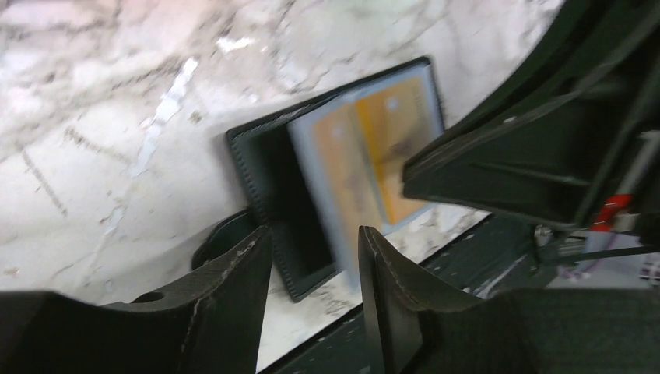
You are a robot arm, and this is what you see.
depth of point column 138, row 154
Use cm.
14.8 centimetres

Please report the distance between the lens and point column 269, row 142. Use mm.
175 millimetres

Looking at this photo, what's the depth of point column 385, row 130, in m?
0.211 metres

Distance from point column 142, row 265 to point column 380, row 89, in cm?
16.0 centimetres

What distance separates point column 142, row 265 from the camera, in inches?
6.1 inches

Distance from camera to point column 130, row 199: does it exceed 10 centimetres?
yes

